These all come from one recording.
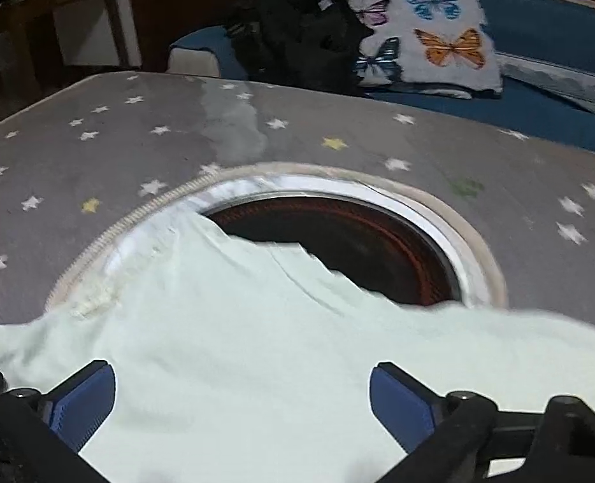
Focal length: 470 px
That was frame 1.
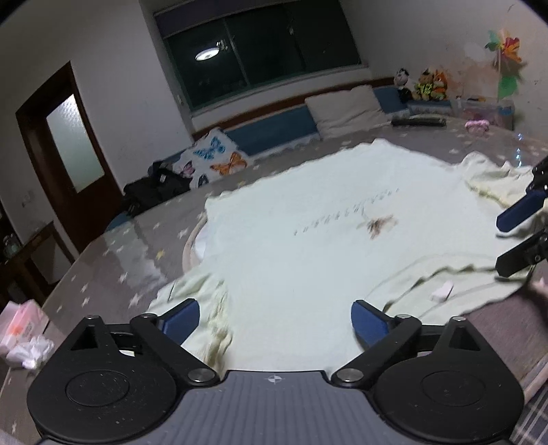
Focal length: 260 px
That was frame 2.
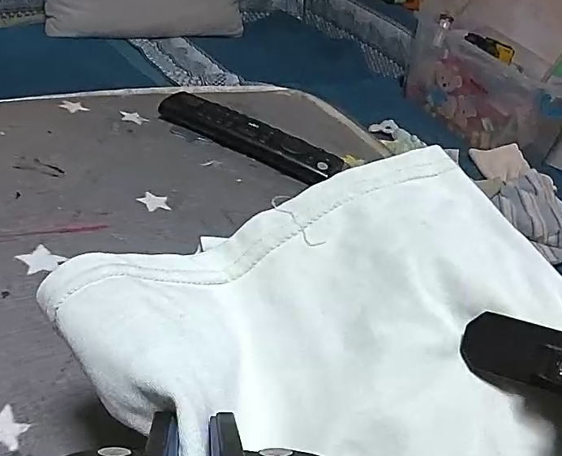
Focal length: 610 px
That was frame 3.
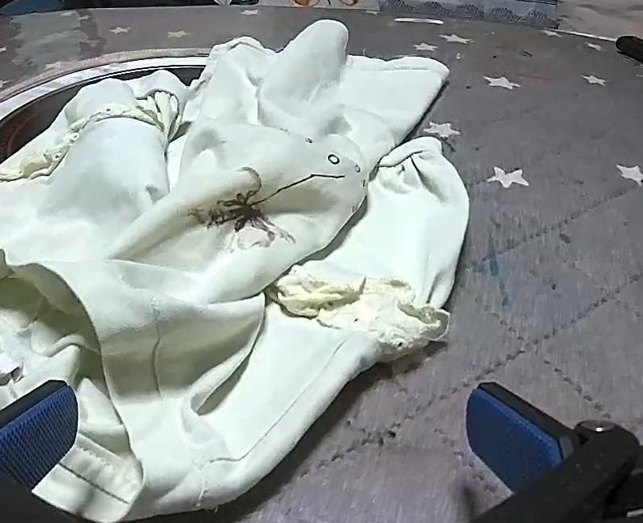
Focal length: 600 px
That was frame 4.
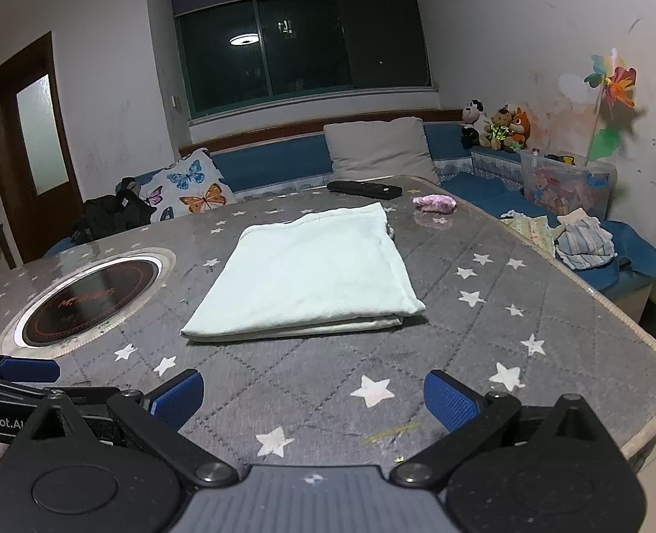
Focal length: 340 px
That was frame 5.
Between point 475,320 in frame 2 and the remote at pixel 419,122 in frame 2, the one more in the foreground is point 475,320 in frame 2.
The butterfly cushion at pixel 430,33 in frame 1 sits 142 cm from the camera.
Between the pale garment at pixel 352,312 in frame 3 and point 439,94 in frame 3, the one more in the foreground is the pale garment at pixel 352,312 in frame 3.
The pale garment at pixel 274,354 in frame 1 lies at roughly 27 cm from the camera.
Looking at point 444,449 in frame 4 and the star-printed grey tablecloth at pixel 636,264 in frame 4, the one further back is the star-printed grey tablecloth at pixel 636,264 in frame 4.
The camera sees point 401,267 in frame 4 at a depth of 25 cm.
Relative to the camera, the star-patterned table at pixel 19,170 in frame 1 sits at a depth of 49 cm.
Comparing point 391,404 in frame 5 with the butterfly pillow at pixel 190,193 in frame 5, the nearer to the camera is point 391,404 in frame 5.
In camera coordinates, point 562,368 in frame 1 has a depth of 23 cm.
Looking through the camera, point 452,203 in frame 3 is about 22 cm away.
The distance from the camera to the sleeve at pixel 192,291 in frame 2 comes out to 24 cm.
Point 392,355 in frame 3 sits 18 cm from the camera.
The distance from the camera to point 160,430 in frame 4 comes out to 17 cm.
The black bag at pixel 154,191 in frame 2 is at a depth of 149 cm.
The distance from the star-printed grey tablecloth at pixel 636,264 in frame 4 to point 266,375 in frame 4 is 18 cm.
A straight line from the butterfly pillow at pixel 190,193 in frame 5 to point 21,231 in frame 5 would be 179 cm long.
